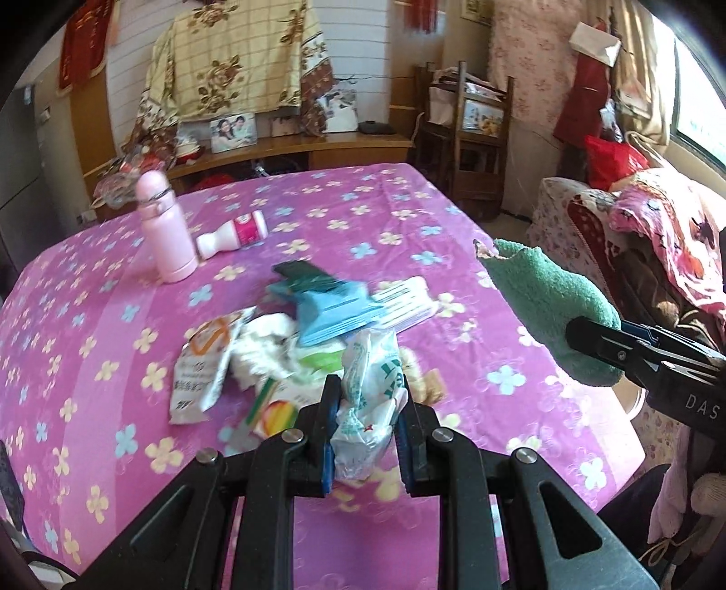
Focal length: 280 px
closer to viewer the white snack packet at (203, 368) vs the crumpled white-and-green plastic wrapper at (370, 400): The crumpled white-and-green plastic wrapper.
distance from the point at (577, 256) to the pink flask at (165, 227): 1047 millimeters.
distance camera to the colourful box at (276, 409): 195 millimeters.
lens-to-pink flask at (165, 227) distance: 293 millimeters.
